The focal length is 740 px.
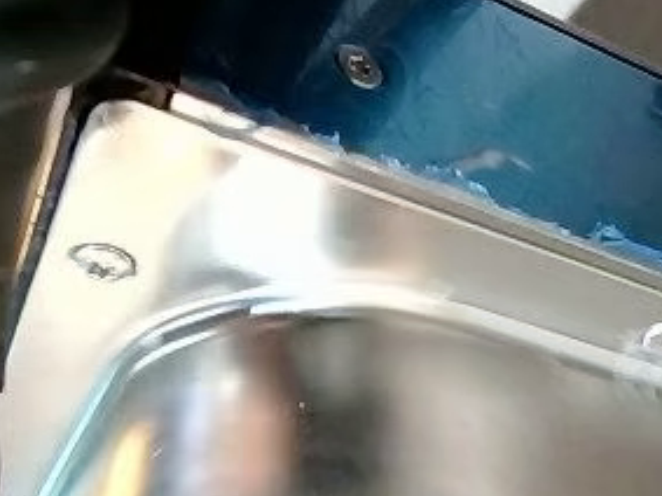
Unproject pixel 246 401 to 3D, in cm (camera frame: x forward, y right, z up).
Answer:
(10.7, -1.2, -2.2)

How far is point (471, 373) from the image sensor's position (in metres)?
0.117

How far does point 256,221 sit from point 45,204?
0.030 meters

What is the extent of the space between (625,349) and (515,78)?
0.162 ft

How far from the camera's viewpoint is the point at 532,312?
4.78 inches

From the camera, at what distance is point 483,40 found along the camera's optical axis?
0.126 metres

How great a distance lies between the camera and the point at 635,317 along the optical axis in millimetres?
125

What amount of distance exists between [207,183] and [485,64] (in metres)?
0.054

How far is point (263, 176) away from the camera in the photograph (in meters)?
0.103

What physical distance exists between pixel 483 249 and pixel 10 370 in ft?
0.252

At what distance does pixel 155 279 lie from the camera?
110 millimetres

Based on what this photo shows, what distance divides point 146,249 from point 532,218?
5.9 centimetres

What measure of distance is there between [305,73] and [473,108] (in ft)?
0.099

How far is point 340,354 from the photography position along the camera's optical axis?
11.2 cm

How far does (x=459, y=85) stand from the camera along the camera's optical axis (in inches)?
4.86

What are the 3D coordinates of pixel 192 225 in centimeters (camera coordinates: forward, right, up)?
(10.6, -2.0, 0.3)

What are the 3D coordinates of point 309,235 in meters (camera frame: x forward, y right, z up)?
(0.109, -0.003, 0.002)

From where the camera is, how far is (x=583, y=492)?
12.9 cm
